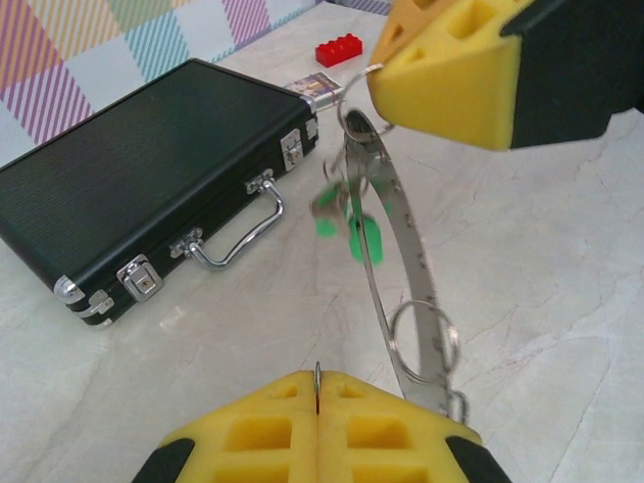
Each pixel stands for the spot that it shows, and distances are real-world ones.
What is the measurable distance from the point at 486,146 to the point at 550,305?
251 mm

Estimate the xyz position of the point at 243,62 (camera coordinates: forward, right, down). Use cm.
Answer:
(62.1, -12.2, -27.8)

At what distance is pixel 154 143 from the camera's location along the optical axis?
1.284 ft

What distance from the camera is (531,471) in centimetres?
24.4

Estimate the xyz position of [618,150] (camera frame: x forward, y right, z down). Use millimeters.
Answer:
(418, 309, -94)

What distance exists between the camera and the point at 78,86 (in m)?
0.530

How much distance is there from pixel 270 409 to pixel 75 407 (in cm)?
30.0

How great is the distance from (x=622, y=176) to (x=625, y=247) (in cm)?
9.4

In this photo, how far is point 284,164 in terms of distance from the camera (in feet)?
1.368

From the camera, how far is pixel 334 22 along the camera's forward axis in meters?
0.682

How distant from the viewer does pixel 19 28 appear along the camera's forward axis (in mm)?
460

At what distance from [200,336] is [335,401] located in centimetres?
27.3

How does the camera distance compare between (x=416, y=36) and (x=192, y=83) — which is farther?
(x=192, y=83)

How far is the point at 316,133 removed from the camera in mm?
440

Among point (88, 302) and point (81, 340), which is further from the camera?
point (81, 340)

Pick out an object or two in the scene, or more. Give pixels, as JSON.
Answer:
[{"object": "keyring", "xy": [407, 228]}]

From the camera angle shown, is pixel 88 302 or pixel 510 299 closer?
pixel 88 302

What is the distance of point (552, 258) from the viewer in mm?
340
